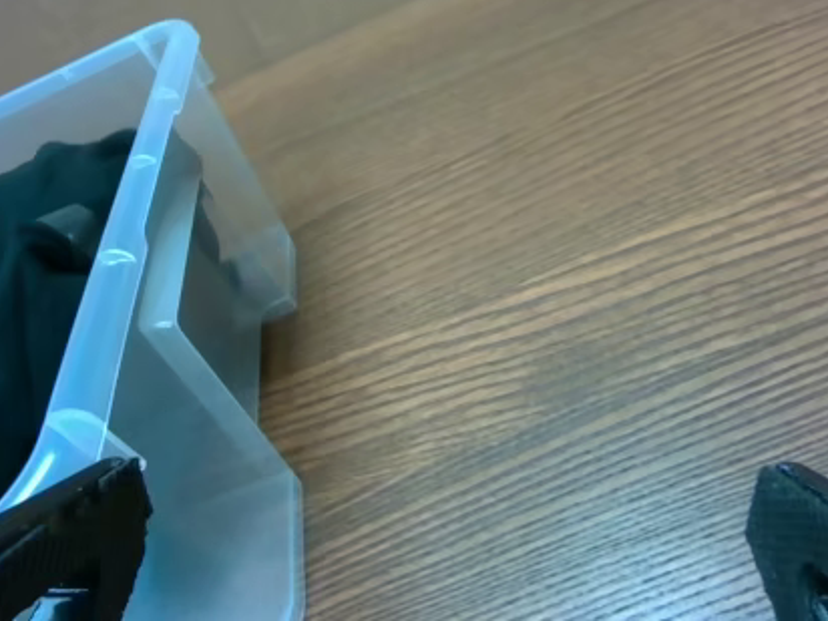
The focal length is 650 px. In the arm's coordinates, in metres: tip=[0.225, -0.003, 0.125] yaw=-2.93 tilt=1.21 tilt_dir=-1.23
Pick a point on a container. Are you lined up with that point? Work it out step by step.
Container: at (157, 360)
Going straight down, the gripper lands: below the image
Gap right in the image ≈ -0.117 m
Gap up in the image ≈ 0.080 m
Image right, in the arm's axes = (cos(yaw), sin(yaw)) = (cos(-2.93), sin(-2.93)) = (-0.978, -0.210)
Image up, in the arm's axes = (-sin(yaw), cos(yaw)) = (0.210, -0.978)
Move = gap right × image right + gap up × image up = -0.117 × (-0.978, -0.210) + 0.080 × (0.210, -0.978) = (0.131, -0.054) m
Goal = tip + move = (0.225, -0.003) + (0.131, -0.054) = (0.356, -0.057) m
Distance to move = √(0.131² + (-0.054)²) = 0.142 m
Lined up (within 0.02 m)? 0.142 ≥ 0.02, so no
